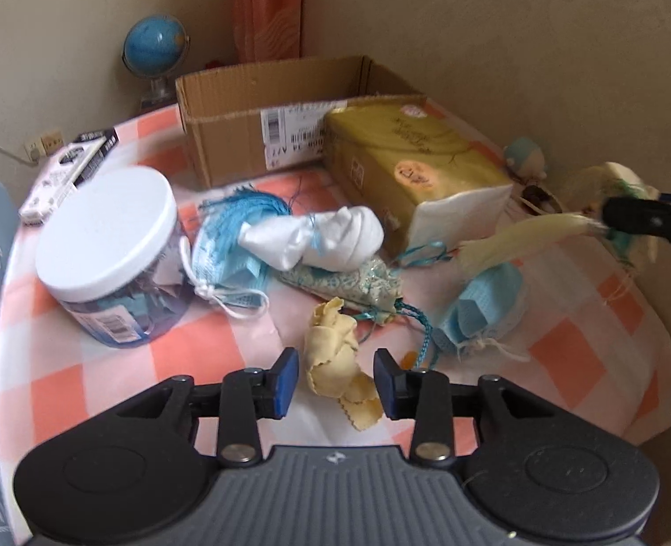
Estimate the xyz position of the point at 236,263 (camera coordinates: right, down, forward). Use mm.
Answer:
(-55, -5, 179)

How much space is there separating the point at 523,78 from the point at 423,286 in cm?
29.7

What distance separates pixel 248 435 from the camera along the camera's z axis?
6.5cm

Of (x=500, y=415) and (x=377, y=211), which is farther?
(x=377, y=211)

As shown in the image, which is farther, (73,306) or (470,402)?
(73,306)

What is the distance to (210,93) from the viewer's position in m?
0.307

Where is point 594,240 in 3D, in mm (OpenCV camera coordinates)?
(277, -36, 271)

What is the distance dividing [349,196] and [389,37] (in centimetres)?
40.7

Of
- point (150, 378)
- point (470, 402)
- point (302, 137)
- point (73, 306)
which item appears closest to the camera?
point (470, 402)

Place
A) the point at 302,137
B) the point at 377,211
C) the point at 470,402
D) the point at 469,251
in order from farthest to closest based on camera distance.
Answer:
the point at 302,137 > the point at 377,211 > the point at 469,251 > the point at 470,402

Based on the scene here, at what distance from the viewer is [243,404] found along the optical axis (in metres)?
0.078

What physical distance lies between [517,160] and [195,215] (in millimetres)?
324

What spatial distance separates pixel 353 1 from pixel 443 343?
0.653 metres

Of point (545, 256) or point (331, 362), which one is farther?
point (545, 256)

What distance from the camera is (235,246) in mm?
189

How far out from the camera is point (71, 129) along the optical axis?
2.727 ft

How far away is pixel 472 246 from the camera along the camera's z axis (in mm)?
194

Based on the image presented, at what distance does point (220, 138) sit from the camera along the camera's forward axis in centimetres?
23.1

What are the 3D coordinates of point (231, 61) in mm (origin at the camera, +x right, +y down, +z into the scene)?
(-380, -772, 981)

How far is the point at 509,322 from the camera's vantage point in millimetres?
192

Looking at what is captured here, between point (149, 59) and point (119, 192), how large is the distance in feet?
2.924

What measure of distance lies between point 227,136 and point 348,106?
104 millimetres

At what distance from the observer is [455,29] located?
1.119 ft
